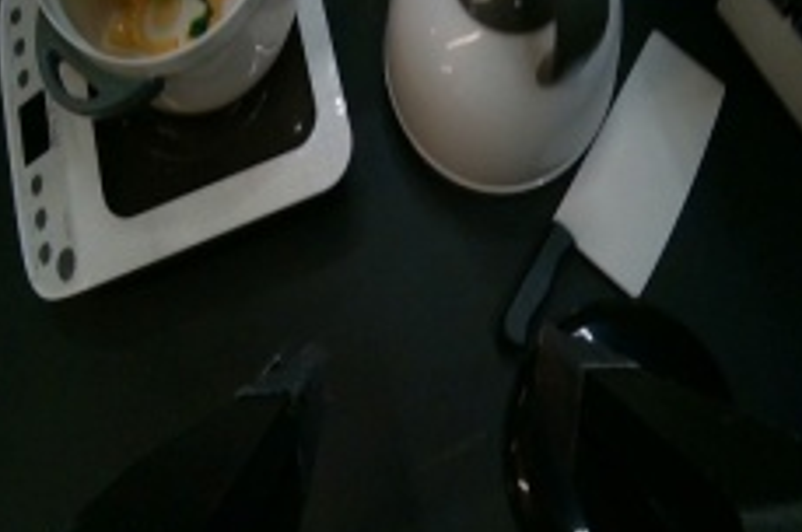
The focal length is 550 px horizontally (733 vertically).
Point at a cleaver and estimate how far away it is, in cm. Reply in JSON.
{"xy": [621, 183], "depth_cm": 28.9}
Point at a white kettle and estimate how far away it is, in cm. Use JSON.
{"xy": [499, 43], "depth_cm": 24.5}
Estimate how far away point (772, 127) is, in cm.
29.3
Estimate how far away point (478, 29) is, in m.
0.247
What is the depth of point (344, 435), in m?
0.279
